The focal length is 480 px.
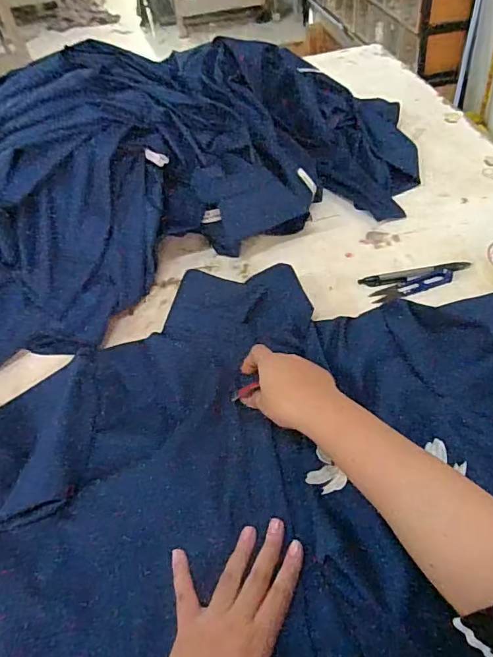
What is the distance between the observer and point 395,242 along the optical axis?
2.083 ft

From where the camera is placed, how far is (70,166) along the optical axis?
0.629m

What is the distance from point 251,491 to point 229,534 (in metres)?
0.040

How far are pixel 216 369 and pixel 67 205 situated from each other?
29.9cm

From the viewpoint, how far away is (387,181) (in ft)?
2.341

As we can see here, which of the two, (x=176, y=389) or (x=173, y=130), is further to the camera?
(x=173, y=130)

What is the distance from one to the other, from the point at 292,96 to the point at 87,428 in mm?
561

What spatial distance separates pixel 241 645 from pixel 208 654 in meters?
0.023

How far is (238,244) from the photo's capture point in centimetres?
65.9

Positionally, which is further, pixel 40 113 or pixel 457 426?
pixel 40 113

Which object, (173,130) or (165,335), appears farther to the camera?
(173,130)

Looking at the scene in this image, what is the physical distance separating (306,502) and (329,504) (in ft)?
0.072

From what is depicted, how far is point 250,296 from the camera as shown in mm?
565

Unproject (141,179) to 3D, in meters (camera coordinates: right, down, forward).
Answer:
(-0.128, -0.188, 0.627)

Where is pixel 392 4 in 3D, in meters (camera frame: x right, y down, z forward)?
(0.675, -1.467, 2.115)

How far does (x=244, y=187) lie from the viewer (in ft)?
2.087

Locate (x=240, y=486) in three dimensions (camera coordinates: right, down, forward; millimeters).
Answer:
(-3, 145, 436)

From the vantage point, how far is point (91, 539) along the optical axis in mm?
435

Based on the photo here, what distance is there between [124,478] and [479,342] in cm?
37.7

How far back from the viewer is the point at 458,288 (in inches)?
21.35

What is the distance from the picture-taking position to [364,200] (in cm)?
70.1

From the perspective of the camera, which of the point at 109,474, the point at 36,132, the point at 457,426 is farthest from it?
the point at 36,132

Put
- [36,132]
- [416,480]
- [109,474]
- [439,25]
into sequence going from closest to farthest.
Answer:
[416,480], [109,474], [36,132], [439,25]
